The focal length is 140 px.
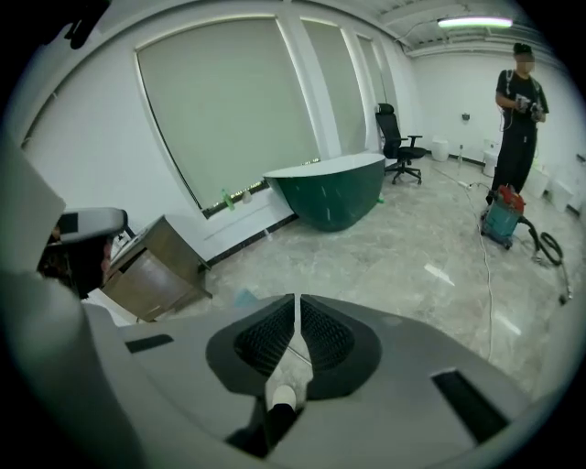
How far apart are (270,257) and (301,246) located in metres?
0.317

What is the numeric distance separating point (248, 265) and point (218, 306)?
1.543ft

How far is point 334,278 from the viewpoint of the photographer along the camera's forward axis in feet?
3.095

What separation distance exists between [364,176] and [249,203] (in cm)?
112.5

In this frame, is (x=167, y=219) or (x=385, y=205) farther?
(x=385, y=205)

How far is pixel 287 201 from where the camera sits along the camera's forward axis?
117.3cm

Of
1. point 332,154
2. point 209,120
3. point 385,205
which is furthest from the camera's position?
point 332,154

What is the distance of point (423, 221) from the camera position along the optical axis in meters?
1.059

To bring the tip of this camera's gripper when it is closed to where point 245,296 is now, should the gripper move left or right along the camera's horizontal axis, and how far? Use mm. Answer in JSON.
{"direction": "left", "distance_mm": 300}

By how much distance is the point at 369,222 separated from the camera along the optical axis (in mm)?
1292

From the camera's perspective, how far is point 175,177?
0.989 m

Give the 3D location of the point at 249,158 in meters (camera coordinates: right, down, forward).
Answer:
(-0.490, -0.779, 1.349)

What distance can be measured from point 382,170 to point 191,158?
6.196 feet

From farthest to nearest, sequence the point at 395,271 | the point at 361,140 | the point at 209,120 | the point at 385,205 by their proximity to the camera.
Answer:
1. the point at 361,140
2. the point at 385,205
3. the point at 209,120
4. the point at 395,271

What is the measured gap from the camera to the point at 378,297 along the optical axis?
73.2 cm

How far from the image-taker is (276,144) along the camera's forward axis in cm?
140.0

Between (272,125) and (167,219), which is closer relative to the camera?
(167,219)

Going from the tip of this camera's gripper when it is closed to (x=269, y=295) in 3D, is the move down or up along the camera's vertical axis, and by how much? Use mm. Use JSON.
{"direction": "down", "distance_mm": 427}

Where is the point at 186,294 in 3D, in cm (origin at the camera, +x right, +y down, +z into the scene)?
(-91.9, 53.0, 93.6)

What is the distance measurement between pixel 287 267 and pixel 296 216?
0.749 m

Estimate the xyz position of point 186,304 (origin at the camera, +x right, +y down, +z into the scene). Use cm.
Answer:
(-109.9, 73.6, 109.3)

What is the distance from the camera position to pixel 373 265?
3.014 ft

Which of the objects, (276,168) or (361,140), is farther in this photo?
(361,140)

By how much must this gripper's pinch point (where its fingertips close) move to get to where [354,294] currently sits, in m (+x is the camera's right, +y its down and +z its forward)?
(0.385, 0.347, 0.695)

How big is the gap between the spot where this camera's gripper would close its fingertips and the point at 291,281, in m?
0.979

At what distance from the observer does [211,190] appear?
130.5cm

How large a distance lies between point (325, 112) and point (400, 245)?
1.624 metres
